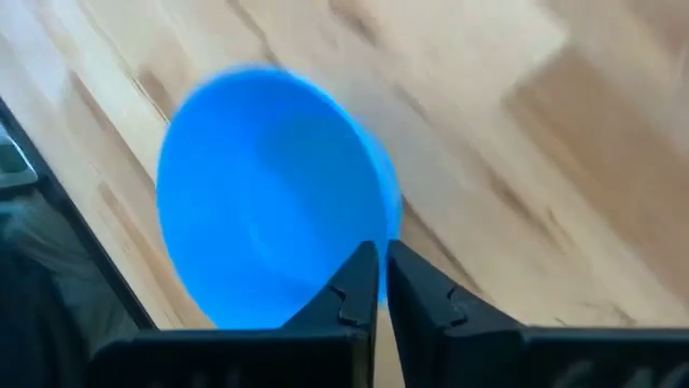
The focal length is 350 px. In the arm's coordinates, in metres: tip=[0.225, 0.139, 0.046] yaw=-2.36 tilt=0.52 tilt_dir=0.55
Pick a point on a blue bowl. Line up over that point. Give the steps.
Blue bowl: pixel (278, 190)
Where the gripper would land: (437, 209)
Error right in the image ≈ -0.072 m
Error up in the image ≈ 0.005 m
Image right, in the arm's axes = (cos(yaw), sin(yaw)) = (cos(-2.36), sin(-2.36)) = (-0.710, -0.704)
Image up, in the arm's axes = (-sin(yaw), cos(yaw)) = (0.704, -0.710)
Move = error right * image right + error up * image up = -0.072 * (-0.710, -0.704) + 0.005 * (0.704, -0.710) = (0.055, 0.047) m
Target = tip + move = (0.225, 0.139) + (0.055, 0.047) = (0.280, 0.186) m
Distance to move = sqrt(0.055^2 + 0.047^2) = 0.072 m
Already lined up (within 0.02 m)? 0.072 >= 0.02, so no
